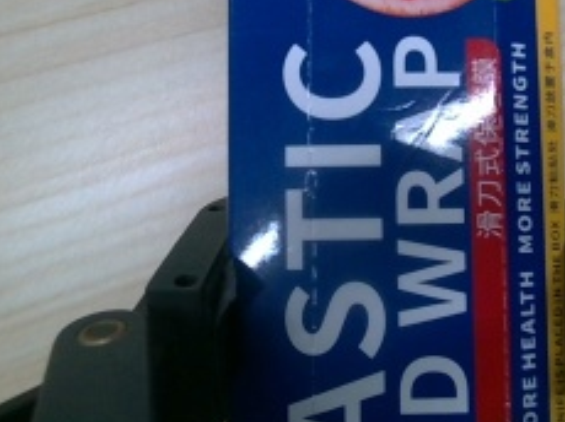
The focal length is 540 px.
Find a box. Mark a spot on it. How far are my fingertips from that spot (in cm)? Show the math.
Where the fingertips would meet: pixel (384, 234), depth ≈ 11.4 cm
Box: pixel (401, 388), depth ≈ 8.1 cm
Ahead = object depth - fingertip depth = 8.1 - 11.4 = -3.3 cm
Right of the fingertips ≈ 0.0 cm
Down from the fingertips ≈ 2.1 cm
Distance = sqrt(ahead^2 + right^2 + down^2) = sqrt((-3.3)^2 + 0.0^2 + 2.1^2) = 3.9 cm
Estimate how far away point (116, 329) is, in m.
0.068
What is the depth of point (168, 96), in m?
0.134
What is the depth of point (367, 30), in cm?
8.5
